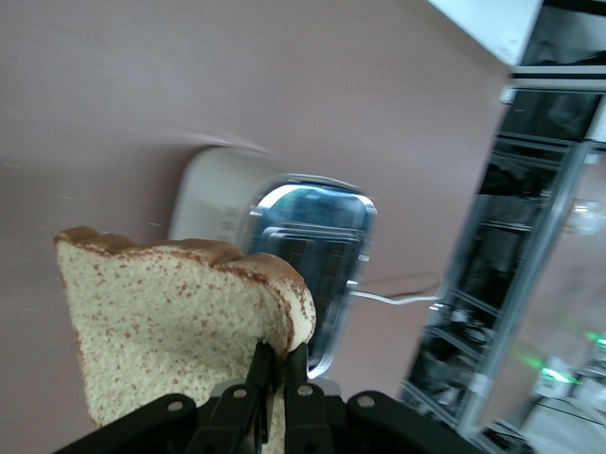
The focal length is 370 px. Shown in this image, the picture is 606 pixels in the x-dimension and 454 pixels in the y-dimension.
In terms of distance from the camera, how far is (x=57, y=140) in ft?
1.13

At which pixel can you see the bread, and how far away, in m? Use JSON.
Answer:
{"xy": [170, 323], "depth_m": 0.165}

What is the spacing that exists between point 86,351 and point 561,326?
6.738 ft

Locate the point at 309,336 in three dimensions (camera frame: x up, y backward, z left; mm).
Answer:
(-46, -156, -2)

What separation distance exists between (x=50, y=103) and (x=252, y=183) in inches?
8.10

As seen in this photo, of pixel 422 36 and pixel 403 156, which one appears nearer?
pixel 422 36

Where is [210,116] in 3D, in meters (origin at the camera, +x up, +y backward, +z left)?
(0.130, -0.424, 0.110)

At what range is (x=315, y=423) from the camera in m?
0.09

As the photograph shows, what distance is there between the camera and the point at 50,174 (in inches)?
13.84

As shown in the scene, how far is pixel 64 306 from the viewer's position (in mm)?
399

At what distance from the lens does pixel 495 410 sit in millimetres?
1546

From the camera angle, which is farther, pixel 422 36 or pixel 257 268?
pixel 422 36

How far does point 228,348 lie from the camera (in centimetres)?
15.9

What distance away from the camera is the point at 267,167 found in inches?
13.48

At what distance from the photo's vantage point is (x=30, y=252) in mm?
363

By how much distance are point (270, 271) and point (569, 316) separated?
2073mm

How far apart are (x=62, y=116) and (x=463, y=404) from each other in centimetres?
165.7

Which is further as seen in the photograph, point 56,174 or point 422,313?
point 422,313
